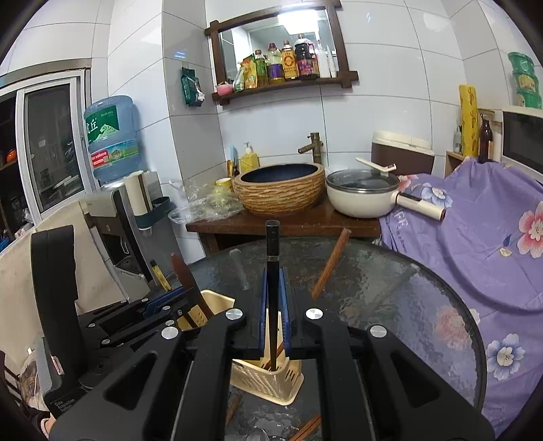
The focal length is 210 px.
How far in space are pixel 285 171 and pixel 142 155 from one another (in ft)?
2.421

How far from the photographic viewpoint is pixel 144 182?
0.713 meters

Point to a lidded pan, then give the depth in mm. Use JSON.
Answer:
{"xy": [363, 195], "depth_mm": 621}

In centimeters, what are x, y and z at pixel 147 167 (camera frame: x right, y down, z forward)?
(-62.3, -26.0, 89.2)

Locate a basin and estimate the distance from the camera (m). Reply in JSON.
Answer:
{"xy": [280, 188], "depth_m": 0.722}

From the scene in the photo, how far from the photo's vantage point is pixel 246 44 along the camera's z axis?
0.861 metres

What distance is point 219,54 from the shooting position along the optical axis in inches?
35.03

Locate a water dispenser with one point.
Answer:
[112,139]

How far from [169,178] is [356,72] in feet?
3.366

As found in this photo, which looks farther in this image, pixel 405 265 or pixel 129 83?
pixel 129 83

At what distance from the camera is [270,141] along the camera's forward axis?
108.0cm

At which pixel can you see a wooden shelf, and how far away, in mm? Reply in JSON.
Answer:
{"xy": [285, 84], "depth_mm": 843}

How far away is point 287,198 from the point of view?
744mm

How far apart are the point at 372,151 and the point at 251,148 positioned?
646 mm

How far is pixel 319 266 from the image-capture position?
20.16 inches

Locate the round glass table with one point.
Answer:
[407, 288]

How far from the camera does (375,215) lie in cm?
65.6

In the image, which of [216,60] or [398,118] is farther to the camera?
[216,60]

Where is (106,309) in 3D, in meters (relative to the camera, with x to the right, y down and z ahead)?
(-0.154, 0.084, 0.135)

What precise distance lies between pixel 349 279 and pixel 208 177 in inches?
34.25

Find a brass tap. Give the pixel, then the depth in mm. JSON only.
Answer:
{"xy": [314, 146], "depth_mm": 935}

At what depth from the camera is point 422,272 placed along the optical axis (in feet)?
1.314

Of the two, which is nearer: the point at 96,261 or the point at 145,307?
the point at 145,307
